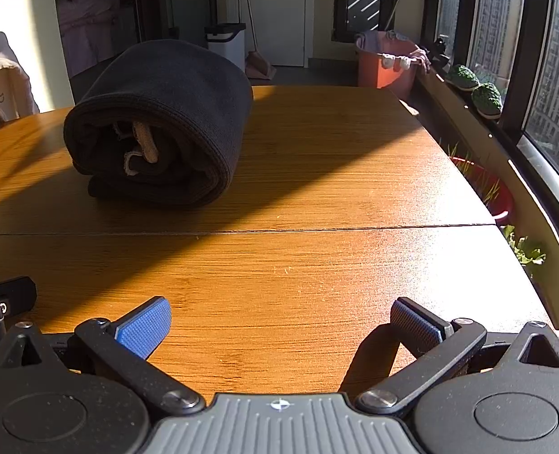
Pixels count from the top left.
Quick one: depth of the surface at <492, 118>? 108.2 centimetres
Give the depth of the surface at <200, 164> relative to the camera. 18.2 centimetres
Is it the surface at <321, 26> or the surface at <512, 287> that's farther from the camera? the surface at <321, 26>
